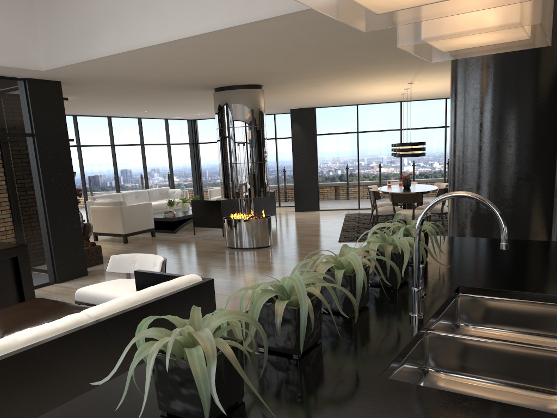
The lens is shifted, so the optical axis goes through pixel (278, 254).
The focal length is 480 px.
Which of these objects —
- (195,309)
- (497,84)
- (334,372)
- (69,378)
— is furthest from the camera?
(497,84)

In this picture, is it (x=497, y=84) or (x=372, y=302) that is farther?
(x=497, y=84)

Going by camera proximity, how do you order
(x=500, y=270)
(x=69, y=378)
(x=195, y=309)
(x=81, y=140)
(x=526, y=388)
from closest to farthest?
(x=195, y=309) < (x=526, y=388) < (x=500, y=270) < (x=69, y=378) < (x=81, y=140)

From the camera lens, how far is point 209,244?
9.07m

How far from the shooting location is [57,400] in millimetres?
2531

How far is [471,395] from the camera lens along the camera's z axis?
145 centimetres

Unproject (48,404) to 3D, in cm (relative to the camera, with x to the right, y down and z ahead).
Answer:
(-119, 77, 248)

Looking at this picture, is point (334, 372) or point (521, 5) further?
point (521, 5)

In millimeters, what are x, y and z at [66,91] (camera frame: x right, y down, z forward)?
(-3294, -2546, 7465)

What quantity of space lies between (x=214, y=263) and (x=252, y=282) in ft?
4.72

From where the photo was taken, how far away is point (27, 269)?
5624mm

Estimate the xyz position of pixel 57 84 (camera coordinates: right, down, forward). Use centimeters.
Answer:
(-300, -231, 651)

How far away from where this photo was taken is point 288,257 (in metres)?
7.62

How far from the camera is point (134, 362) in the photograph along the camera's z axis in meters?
1.02

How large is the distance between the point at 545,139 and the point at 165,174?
11522 millimetres

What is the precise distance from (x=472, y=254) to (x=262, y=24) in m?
2.93

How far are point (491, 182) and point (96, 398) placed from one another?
3.35 meters

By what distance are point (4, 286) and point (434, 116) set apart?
413 inches

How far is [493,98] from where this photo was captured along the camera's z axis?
11.6 ft

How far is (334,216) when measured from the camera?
1188 cm

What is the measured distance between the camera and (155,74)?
6.45 m

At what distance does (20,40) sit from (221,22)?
2.77m

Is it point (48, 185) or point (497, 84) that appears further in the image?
point (48, 185)
